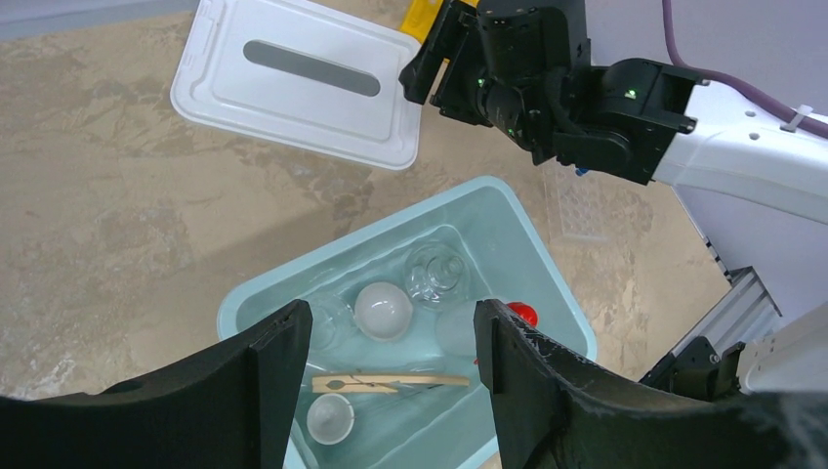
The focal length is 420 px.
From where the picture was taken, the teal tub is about 17.4 in away.
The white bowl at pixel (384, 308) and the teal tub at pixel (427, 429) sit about 5.3 in from each other.
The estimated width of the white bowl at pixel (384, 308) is 2.6 in.
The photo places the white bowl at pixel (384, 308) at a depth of 18.3 in.
